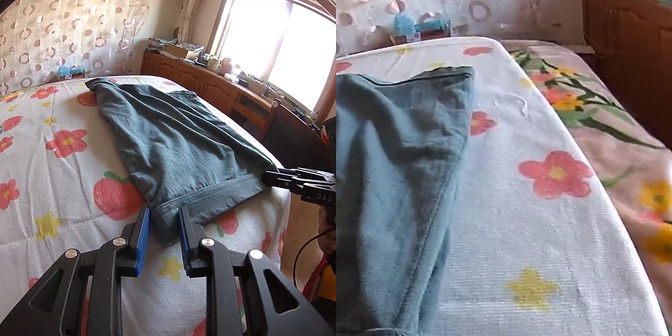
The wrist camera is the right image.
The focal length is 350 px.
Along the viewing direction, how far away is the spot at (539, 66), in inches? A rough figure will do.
It's 47 inches away.
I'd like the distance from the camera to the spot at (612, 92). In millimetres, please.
It's about 1995 millimetres away.
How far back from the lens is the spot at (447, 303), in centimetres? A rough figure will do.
It's about 15 centimetres away.
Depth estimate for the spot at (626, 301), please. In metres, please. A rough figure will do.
I'd say 0.15 metres.
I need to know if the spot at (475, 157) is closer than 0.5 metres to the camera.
Yes
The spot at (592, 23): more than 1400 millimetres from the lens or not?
Yes
